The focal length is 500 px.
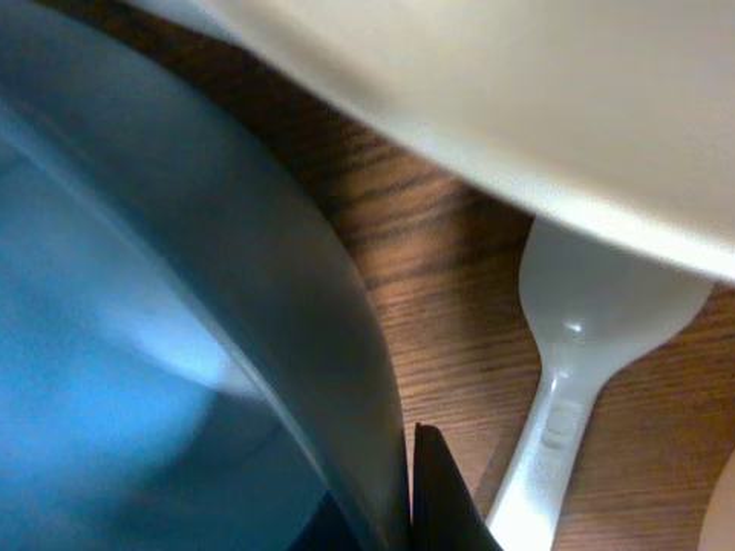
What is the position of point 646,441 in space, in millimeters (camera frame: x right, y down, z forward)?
(64, 38, 110)

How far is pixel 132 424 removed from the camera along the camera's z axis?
5.51 inches

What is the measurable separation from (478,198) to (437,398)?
50 mm

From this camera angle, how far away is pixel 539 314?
0.330 feet

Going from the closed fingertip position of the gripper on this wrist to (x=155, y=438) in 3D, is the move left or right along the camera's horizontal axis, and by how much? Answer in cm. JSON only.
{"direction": "left", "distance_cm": 6.2}

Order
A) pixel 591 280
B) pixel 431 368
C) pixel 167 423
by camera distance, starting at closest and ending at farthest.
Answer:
1. pixel 591 280
2. pixel 431 368
3. pixel 167 423

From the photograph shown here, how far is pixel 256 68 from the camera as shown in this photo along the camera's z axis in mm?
94

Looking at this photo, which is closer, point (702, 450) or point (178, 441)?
point (702, 450)

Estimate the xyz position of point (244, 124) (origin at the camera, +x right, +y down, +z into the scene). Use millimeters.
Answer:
(-25, -30, 100)

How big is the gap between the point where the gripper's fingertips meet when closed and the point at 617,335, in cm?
5.2

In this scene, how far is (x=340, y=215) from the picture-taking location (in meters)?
0.104

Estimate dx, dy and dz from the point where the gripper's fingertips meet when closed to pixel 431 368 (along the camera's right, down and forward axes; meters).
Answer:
(0.012, -0.013, 0.020)

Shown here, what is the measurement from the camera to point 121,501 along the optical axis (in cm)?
15.0

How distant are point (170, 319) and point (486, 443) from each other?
0.082 m

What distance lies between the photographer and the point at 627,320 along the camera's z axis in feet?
0.311

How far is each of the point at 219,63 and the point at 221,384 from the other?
0.248ft

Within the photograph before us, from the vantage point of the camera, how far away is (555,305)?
0.099 meters

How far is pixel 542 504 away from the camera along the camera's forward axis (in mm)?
122

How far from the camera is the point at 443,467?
0.075m

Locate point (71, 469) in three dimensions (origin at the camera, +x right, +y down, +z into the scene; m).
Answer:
(-0.089, 0.058, 0.151)

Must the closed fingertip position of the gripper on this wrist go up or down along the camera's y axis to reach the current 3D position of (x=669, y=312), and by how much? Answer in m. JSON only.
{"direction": "up", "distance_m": 0.027}

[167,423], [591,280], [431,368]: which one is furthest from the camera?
[167,423]

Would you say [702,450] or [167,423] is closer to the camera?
[702,450]

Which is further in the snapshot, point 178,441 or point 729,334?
point 178,441

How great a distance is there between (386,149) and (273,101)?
0.078 feet

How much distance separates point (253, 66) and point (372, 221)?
0.037 metres
